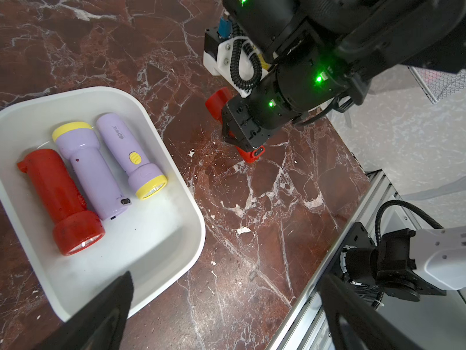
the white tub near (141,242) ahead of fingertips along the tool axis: 0.14 m
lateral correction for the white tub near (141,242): Left
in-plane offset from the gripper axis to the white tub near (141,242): Left 0.12 m and down 0.12 m
